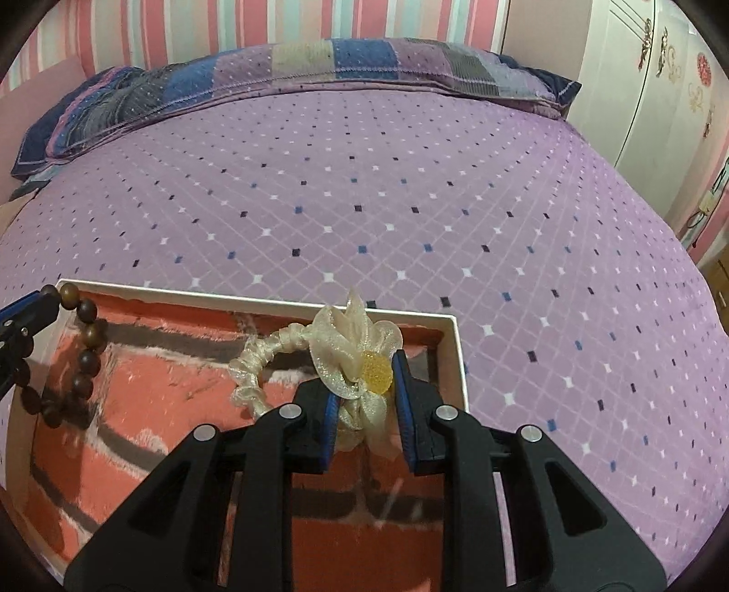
Judge whether the spot at (x=455, y=141) lies more than 20 inches away from the camera. Write 1 for yes and 0 for no.
0
Distance of the spot at (x=382, y=60) from the lens, in inches?
approximately 22.1 inches
Is the camera more than 7.9 inches away from the spot at (x=256, y=345)? Write 1 for yes and 0 for no.
0
Could you check which is nearer to the camera, the spot at (x=518, y=333) or the spot at (x=521, y=402)?
the spot at (x=521, y=402)
whats closer to the camera the spot at (x=483, y=86) or the spot at (x=190, y=307)
the spot at (x=190, y=307)
What's the straight distance from the spot at (x=518, y=333) over to the spot at (x=190, y=307), in inches?
approximately 8.7 inches
